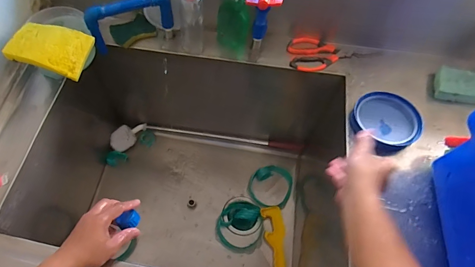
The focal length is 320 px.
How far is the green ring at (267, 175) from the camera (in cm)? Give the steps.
Opposite edges: (247, 187), (292, 187)
Real size across the view ≈ 13.5 cm
Apparent size = 292 − 247 = 45 px
Distance from the camera = focal length × real size ÷ apparent size = 320 × 13.5 ÷ 45 = 96.0 cm
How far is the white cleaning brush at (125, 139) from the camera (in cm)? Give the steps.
Opposite edges: (112, 149), (145, 123)
Real size across the view ≈ 13.7 cm
Apparent size = √((145 − 112)² + (149 − 123)²) = 42 px
Distance from the camera = focal length × real size ÷ apparent size = 320 × 13.7 ÷ 42 = 104.4 cm
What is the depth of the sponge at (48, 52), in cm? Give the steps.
Opposite edges: (8, 40), (85, 66)
Real size across the view ≈ 16.1 cm
Apparent size = √((85 − 8)² + (66 − 40)²) = 81 px
Distance from the camera = focal length × real size ÷ apparent size = 320 × 16.1 ÷ 81 = 63.6 cm
